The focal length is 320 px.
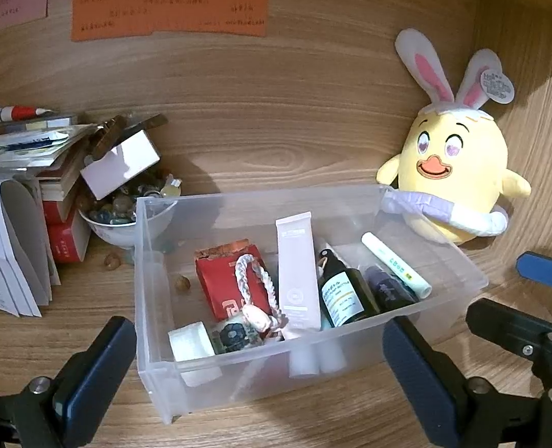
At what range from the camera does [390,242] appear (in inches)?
12.98

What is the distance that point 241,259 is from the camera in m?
0.239

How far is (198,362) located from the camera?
13.6 centimetres

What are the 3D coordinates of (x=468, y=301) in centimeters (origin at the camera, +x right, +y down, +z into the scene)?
(15.9, 6.2, 21.7)

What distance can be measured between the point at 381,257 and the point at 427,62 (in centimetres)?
25.5

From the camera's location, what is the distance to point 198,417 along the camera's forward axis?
0.177m

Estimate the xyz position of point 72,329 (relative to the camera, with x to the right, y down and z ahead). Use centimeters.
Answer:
(-17.0, 8.8, 21.3)

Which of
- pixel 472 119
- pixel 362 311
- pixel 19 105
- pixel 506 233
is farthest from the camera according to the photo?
pixel 506 233

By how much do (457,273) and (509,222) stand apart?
0.202 metres

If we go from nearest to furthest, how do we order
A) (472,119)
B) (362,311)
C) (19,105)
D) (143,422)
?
(143,422)
(362,311)
(19,105)
(472,119)

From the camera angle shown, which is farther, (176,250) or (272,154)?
(272,154)

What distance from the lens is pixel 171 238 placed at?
273mm

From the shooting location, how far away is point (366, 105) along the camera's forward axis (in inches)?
14.97

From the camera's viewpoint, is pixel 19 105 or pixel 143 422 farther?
pixel 19 105

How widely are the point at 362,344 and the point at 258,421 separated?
0.087m

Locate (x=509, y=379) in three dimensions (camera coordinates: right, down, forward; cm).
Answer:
(22.4, 14.4, 20.7)

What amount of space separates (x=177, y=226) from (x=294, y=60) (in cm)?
22.5

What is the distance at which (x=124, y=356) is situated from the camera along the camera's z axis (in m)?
0.085

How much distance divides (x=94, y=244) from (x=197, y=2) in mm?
281

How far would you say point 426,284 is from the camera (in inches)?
10.63

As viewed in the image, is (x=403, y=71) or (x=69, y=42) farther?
(x=403, y=71)

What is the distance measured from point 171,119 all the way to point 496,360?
1.383ft

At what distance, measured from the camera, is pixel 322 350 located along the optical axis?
167 millimetres
